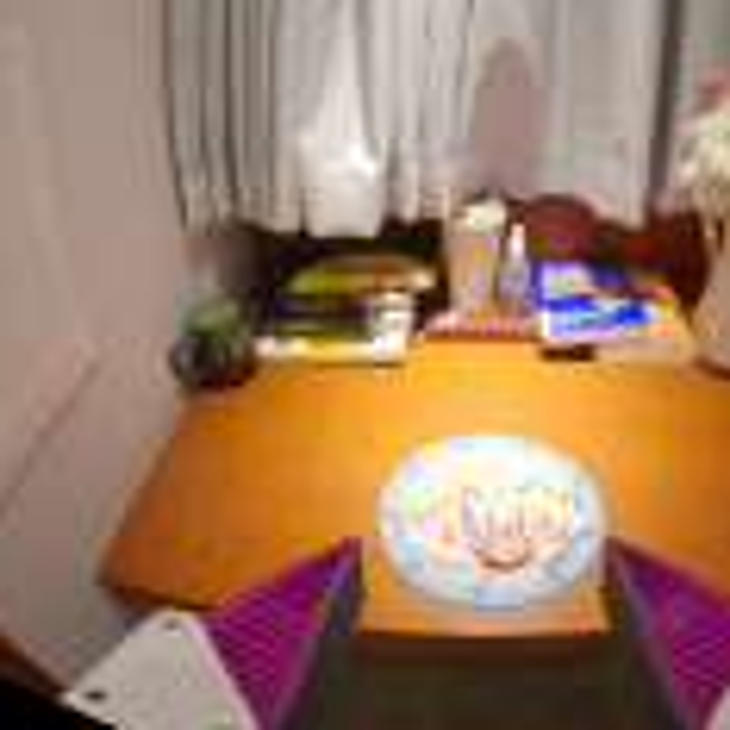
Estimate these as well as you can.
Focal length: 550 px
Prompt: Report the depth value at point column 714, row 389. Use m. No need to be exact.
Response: ~0.61m

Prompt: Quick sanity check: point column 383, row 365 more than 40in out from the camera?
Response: No

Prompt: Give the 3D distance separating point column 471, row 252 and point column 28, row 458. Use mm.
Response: ~607mm

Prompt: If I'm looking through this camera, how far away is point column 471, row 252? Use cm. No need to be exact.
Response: ~73cm

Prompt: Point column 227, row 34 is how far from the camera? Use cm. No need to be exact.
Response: ~59cm

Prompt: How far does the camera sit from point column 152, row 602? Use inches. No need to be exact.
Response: ~20in

